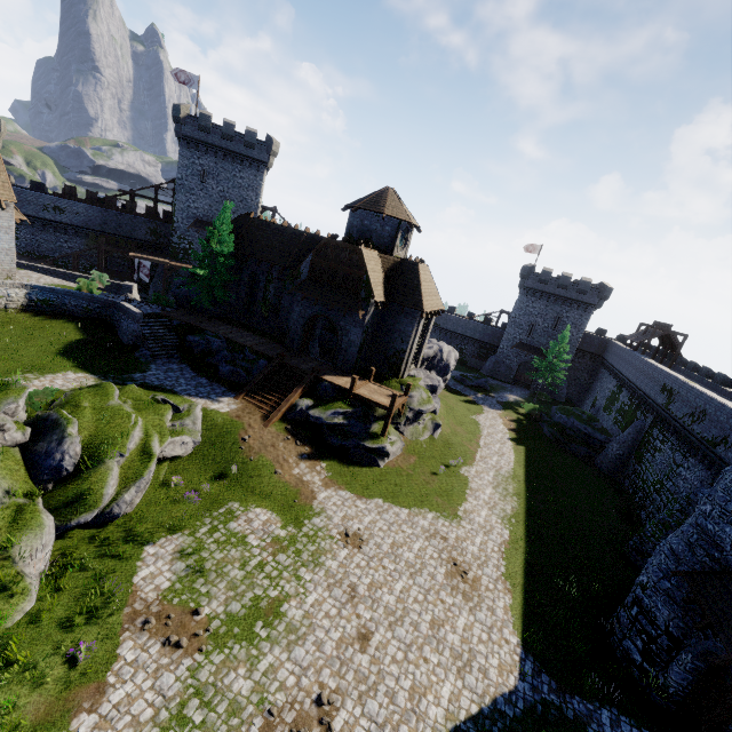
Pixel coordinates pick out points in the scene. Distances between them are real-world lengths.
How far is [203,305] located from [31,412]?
1674cm

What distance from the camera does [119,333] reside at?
88.1 feet

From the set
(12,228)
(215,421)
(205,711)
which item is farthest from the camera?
(12,228)

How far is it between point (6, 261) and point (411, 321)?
29436 mm

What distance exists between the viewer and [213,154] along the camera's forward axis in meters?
44.0

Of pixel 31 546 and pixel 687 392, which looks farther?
pixel 687 392

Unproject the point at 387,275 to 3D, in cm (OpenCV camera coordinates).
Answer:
(164, -703, 2828)

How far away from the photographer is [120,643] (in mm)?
11195

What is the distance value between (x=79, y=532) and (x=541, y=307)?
182 feet

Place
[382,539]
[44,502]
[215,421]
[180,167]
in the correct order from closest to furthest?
1. [44,502]
2. [382,539]
3. [215,421]
4. [180,167]

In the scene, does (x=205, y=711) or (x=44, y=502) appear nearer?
(x=205, y=711)

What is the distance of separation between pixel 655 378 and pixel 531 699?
29.5 m

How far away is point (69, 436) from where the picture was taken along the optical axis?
14.7m

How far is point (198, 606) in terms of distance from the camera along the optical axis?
42.1 feet

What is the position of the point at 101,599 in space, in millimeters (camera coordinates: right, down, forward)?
(-8794, 7769, 12156)

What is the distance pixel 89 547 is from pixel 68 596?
211cm

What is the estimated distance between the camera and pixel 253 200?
155 ft

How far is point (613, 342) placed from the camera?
49.6 m

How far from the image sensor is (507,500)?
24562 millimetres

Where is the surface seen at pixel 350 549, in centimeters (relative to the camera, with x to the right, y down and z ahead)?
(-72, 853, 1700)

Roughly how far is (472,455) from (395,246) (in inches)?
698

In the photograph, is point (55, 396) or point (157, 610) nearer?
point (157, 610)

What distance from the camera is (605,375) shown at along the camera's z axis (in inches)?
1939
